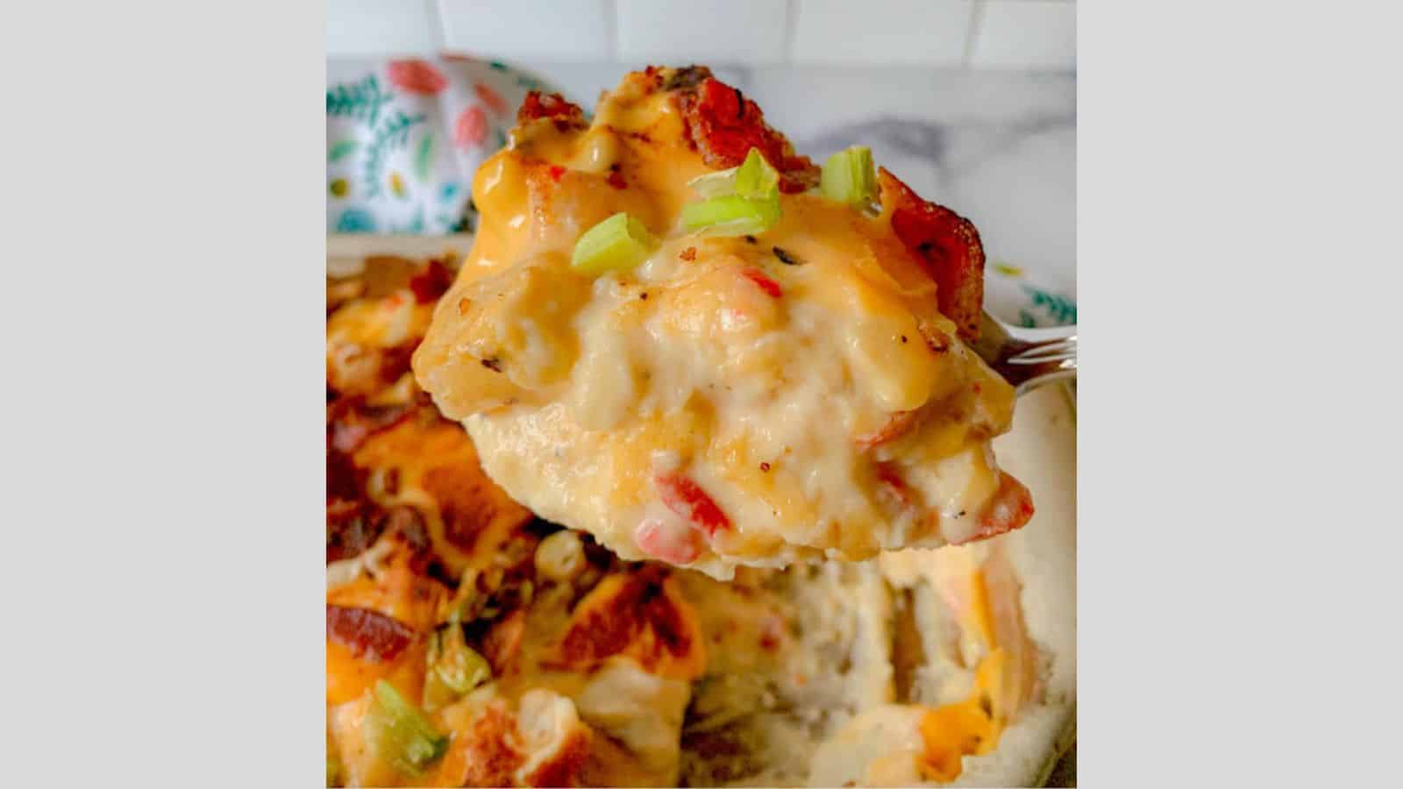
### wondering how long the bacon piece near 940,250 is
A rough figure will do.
I make the bacon piece near 940,250 about 29 millimeters.

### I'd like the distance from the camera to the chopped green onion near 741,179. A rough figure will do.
That's 194 millimeters.

